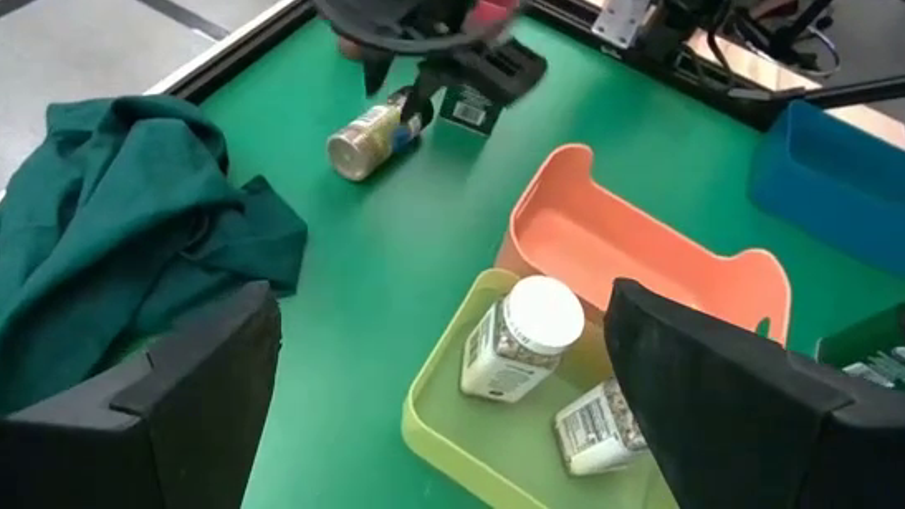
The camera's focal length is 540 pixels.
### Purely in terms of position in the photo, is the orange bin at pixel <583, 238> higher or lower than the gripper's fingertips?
higher

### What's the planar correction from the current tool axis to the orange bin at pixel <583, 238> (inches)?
right by 6.5 in; down by 5.2 in

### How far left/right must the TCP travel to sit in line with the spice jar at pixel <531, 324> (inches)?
right by 2.7 in

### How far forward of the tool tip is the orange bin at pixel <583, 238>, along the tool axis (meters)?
about 0.364 m

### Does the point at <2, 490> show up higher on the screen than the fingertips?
no

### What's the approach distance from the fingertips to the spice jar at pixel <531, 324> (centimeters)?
about 17.3 cm

